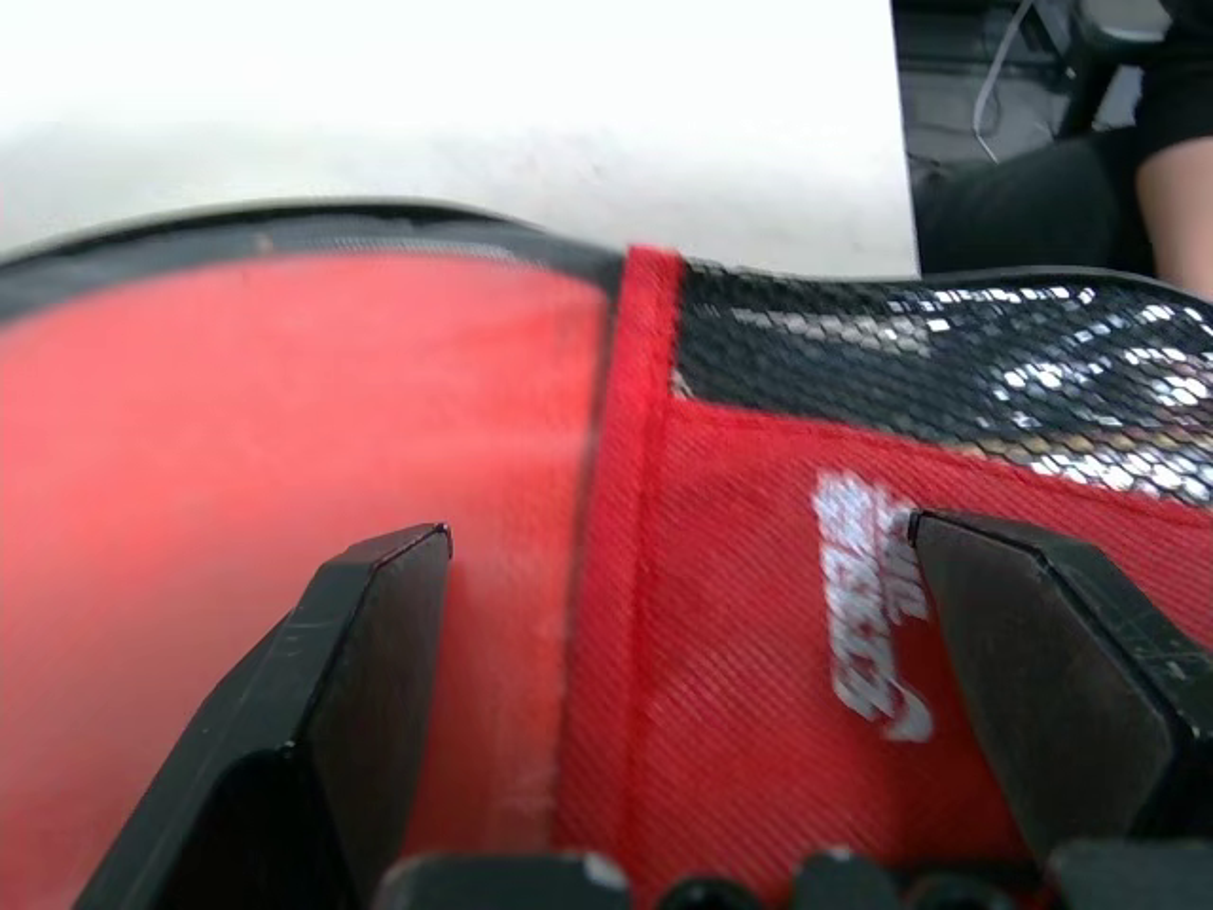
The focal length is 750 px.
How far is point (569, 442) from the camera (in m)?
0.118
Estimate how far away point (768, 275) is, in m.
0.135
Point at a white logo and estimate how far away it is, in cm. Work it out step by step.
Pixel: (874, 607)
Edges: (827, 612), (923, 602)
Size in the image = √((923 − 827)² + (612 − 602)²) = 97 px
True size ≈ 1.4 cm
Distance from the camera = focal length × true size / size in the image = 750 × 1.4 / 97 = 10.8 cm
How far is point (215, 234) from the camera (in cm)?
14.5
